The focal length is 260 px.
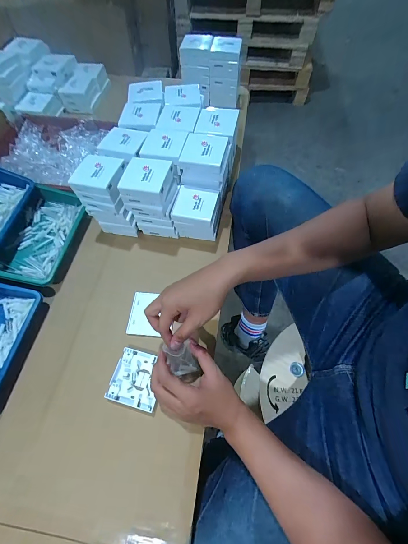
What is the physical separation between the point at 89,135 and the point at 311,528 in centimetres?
85.7

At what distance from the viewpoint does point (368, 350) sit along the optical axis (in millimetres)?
379

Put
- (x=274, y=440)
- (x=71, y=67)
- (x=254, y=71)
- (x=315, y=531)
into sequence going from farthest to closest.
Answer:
(x=254, y=71) > (x=71, y=67) > (x=274, y=440) > (x=315, y=531)

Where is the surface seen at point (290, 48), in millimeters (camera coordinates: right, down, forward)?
(617, -1589, 1827)

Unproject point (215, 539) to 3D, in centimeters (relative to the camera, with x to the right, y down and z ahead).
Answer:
(1.6, 37.9, 36.4)

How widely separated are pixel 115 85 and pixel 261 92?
1503 mm

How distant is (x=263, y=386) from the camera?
515mm

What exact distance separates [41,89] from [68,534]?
3.300 feet

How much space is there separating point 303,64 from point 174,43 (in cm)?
119.6

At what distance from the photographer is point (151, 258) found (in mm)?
569

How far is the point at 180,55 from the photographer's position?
72.2 centimetres

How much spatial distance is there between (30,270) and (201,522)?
536 millimetres

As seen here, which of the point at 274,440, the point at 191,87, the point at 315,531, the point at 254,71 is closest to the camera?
the point at 315,531

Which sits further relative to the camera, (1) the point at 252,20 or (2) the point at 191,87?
(1) the point at 252,20

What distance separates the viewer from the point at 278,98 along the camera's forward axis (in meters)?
2.053

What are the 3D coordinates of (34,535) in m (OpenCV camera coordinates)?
(-0.236, 0.368, 0.359)

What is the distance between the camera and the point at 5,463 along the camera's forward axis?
0.394 meters

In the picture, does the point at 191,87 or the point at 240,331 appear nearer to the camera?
the point at 191,87

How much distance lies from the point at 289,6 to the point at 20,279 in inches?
81.31

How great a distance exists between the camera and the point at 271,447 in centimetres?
34.6

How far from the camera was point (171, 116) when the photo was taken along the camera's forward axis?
0.563m

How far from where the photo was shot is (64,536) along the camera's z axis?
35.9 cm

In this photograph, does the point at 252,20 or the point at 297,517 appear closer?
the point at 297,517
